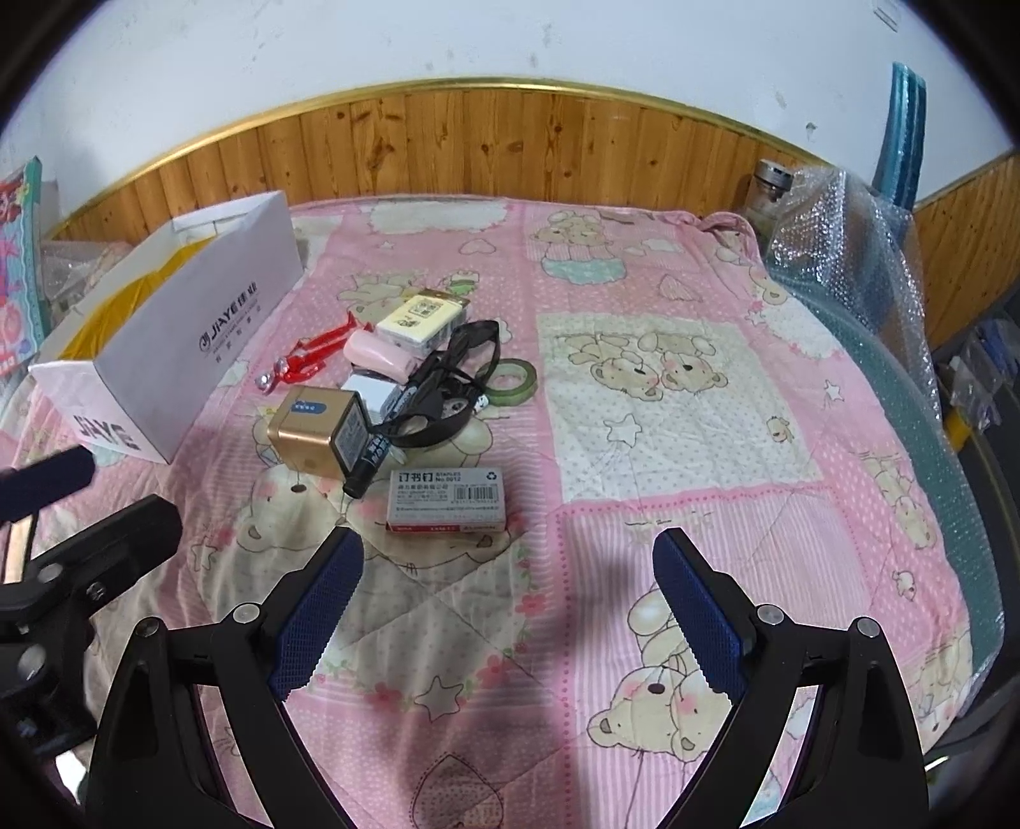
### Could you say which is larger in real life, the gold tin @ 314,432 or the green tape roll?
the gold tin

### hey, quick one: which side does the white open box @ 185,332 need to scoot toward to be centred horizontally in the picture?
right

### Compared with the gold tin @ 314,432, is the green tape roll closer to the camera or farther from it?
farther

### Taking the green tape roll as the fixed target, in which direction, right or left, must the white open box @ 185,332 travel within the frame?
right

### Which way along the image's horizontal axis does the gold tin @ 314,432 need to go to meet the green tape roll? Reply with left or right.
right

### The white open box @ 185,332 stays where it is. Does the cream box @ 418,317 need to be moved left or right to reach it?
left

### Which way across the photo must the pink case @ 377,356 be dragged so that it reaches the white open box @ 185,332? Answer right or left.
left

